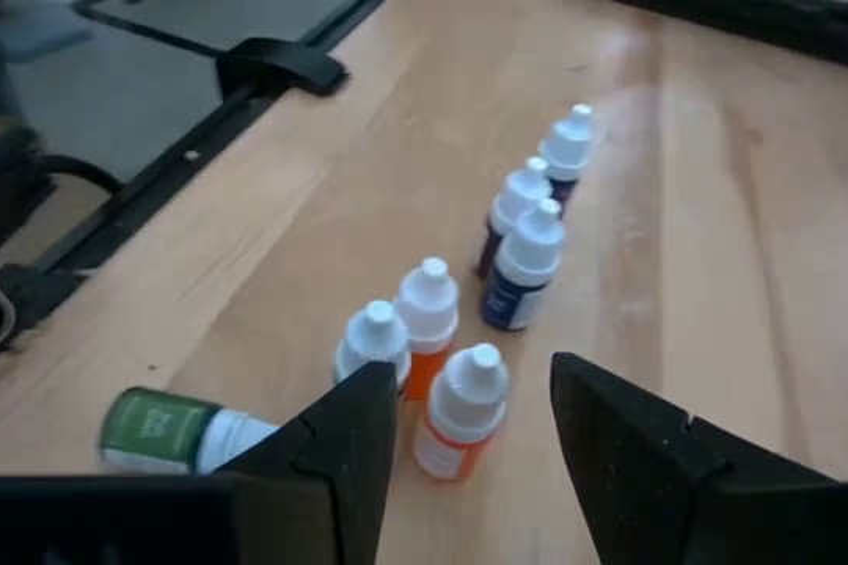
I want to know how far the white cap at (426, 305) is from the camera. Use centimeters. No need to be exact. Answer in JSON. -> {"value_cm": 12}
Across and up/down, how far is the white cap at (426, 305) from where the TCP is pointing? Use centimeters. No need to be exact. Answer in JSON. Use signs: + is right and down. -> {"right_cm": -1, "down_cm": -1}
